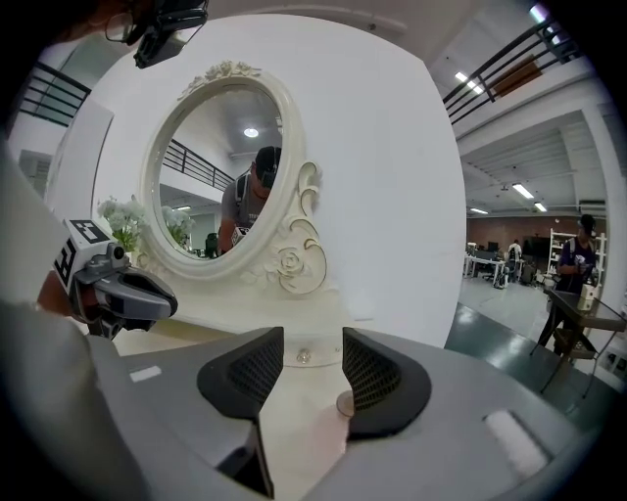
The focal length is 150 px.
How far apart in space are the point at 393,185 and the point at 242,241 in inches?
17.47

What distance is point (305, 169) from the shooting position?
1.022ft

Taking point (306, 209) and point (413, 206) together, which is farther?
point (413, 206)

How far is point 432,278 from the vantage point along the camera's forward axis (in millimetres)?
433

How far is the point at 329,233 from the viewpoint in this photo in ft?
1.281

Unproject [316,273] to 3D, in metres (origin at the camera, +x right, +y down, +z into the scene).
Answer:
(0.003, 0.052, 0.347)

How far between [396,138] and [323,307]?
569mm

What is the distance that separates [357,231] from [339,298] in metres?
0.187

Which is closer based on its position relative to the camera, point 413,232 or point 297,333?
point 297,333

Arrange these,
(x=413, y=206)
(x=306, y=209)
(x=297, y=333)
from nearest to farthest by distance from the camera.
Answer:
(x=297, y=333)
(x=306, y=209)
(x=413, y=206)

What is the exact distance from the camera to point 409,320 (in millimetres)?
443

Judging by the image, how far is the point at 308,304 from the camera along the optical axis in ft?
1.157

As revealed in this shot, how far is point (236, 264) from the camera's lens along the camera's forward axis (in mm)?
333

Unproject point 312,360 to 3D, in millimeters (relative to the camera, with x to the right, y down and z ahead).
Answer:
(-6, 202, 239)

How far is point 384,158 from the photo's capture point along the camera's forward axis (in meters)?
0.385

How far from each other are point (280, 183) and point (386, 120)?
43.7 centimetres

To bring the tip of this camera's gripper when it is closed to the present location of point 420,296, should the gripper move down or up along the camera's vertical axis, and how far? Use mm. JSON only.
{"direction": "down", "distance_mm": 103}

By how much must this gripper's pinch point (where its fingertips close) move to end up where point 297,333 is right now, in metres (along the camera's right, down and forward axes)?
(-0.025, 0.089, 0.131)

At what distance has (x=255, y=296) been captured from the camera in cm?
35.5

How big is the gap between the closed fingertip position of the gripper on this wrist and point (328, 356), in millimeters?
203

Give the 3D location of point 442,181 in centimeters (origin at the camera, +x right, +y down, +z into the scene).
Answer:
(45.4, -25.2, 40.6)

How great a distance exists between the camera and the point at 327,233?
390 millimetres

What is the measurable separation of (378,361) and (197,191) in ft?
1.848

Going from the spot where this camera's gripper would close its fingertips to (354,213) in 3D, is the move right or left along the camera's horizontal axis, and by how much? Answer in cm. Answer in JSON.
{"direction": "right", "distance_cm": 11.3}

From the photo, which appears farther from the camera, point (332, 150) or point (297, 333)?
point (332, 150)

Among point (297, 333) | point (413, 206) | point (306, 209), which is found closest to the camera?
point (297, 333)

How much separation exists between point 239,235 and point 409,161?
21.98 inches
